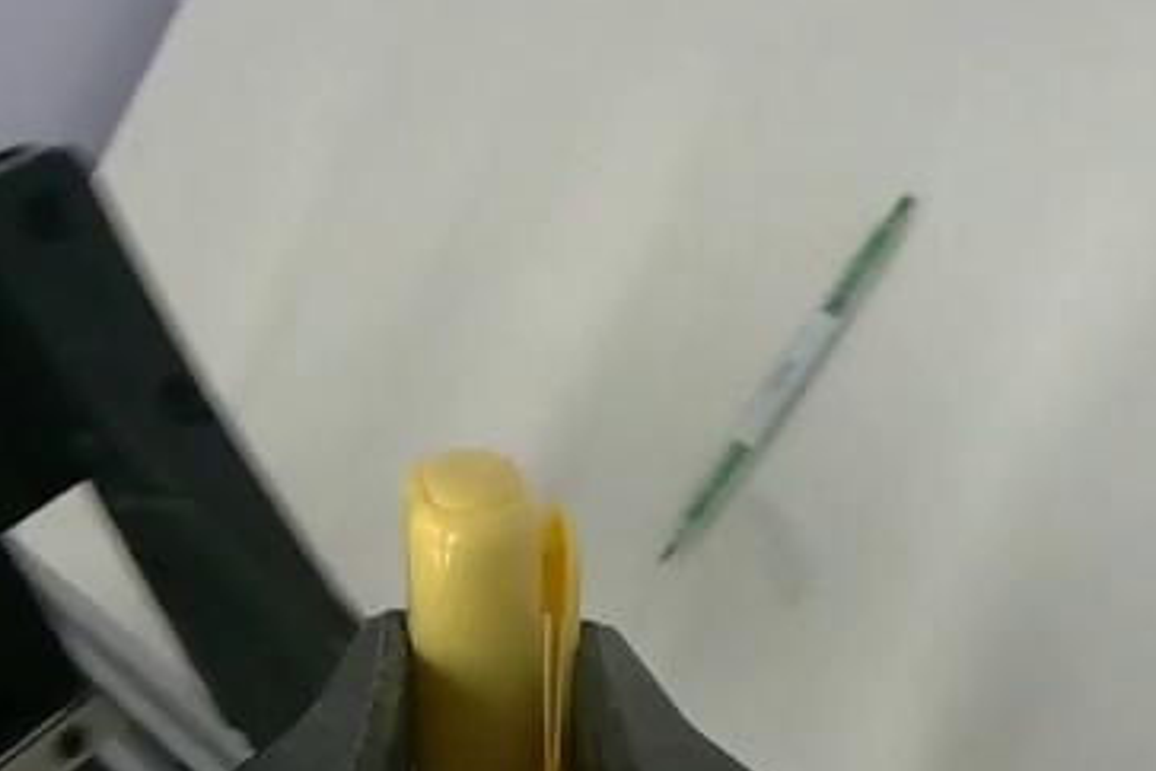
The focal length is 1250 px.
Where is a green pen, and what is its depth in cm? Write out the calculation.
Pixel: (794, 374)
Opposite edges: (668, 559), (910, 196)
Apparent size = sqrt((910 - 668)**2 + (559 - 196)**2) = 436 px
Real size ~ 13.8 cm
Depth = focal length * real size / apparent size = 1250 * 13.8 / 436 = 39.6 cm
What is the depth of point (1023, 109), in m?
0.381
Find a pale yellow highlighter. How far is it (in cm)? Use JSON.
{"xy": [488, 559], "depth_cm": 12.6}
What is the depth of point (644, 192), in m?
0.460
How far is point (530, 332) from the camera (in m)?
0.473
